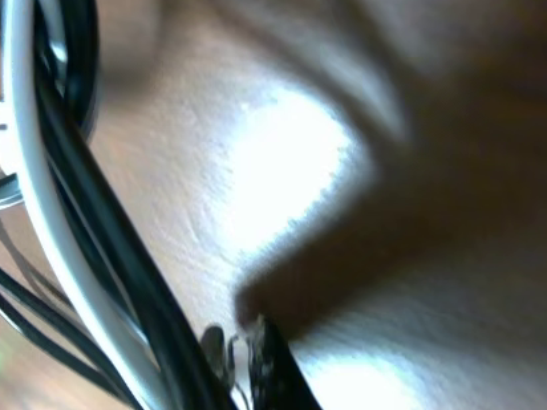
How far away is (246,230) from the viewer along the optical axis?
0.278ft

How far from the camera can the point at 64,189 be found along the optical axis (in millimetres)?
58

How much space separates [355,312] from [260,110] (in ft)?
0.136

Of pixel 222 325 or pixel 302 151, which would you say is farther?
pixel 222 325

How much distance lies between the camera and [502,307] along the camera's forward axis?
2.76 inches

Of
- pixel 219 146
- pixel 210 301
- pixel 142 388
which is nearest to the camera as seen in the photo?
pixel 142 388

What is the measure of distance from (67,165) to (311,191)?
0.039m

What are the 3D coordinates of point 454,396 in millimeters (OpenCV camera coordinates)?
(33, 35, 82)

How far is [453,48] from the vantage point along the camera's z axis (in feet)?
0.183

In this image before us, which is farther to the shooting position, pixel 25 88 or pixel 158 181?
pixel 158 181

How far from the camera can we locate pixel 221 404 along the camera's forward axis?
0.063 metres

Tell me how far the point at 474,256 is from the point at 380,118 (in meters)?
0.026

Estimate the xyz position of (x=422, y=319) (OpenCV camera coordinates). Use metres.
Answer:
(0.026, 0.020, 0.077)

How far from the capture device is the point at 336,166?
7.0cm

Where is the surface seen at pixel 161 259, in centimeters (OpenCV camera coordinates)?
(-2.7, 1.3, 10.0)

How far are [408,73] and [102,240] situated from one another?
0.047m

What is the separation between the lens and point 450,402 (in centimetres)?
8.3

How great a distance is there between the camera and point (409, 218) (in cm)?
6.9

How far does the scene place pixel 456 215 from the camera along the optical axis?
0.066 meters

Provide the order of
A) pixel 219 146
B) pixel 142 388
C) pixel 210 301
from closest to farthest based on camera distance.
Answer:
pixel 142 388
pixel 219 146
pixel 210 301

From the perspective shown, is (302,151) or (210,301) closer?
(302,151)

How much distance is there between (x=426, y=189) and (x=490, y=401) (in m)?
0.043
